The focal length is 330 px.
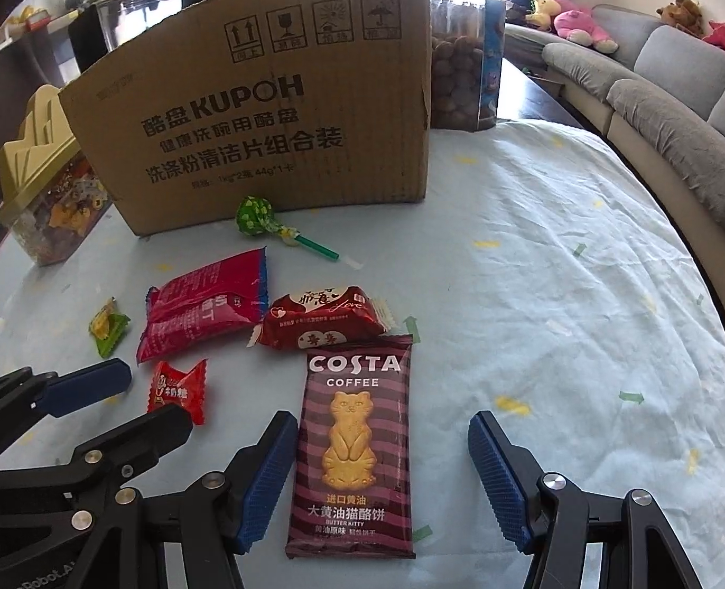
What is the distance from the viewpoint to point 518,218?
0.19m

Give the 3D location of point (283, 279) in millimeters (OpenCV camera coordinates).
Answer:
(-43, -9, 173)

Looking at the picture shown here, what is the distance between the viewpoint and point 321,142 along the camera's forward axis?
16.6 centimetres

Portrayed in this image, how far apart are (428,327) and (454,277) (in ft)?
0.11

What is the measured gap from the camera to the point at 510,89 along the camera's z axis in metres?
0.38

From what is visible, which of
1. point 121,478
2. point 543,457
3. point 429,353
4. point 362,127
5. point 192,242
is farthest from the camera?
point 192,242

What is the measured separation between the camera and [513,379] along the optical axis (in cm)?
12.4

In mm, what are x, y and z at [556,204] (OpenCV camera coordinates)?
(135, -67, 194)

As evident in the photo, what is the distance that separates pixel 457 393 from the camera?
0.12 m

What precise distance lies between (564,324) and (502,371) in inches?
1.73

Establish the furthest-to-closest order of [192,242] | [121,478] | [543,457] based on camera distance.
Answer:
[192,242]
[543,457]
[121,478]

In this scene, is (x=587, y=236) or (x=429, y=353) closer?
(x=429, y=353)

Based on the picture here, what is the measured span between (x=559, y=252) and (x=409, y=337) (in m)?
0.11

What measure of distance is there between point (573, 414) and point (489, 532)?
0.06 meters

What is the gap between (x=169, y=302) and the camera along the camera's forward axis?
152 mm

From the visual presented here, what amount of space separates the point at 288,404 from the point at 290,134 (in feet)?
0.46

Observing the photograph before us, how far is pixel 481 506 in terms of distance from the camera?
9.4 centimetres

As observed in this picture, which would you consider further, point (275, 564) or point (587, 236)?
point (587, 236)

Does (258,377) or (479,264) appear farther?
(479,264)

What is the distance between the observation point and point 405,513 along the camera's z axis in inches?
3.58

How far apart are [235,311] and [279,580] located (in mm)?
117

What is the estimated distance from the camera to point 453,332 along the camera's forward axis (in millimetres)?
142

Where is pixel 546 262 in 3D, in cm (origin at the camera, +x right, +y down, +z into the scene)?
(10.3, -2.0, 16.2)
